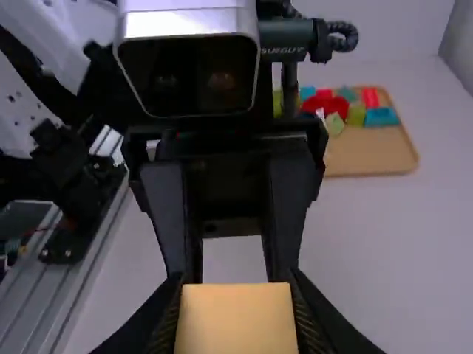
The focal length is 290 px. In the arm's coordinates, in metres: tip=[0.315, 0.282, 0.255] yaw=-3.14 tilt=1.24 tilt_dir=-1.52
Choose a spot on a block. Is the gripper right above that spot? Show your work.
Block: pixel (236, 321)
Spot straight below the gripper: (239, 286)
Error right in the image ≈ 0.000 m
Error up in the image ≈ -0.013 m
Image right, in the arm's axes = (cos(yaw), sin(yaw)) = (cos(-3.14), sin(-3.14)) = (-1.000, -0.002)
Image up, in the arm's axes = (-sin(yaw), cos(yaw)) = (0.002, -1.000)
Move = error right × image right + error up × image up = 0.000 × (-1.000, -0.002) + (-0.013) × (0.002, -1.000) = (0.000, 0.013) m
New position = tip + move = (0.315, 0.282) + (0.000, 0.013) = (0.315, 0.295) m
Distance to move = √(0.000² + 0.013²) = 0.013 m
Lined up (within 0.02 m)? 0.013 < 0.02, so yes
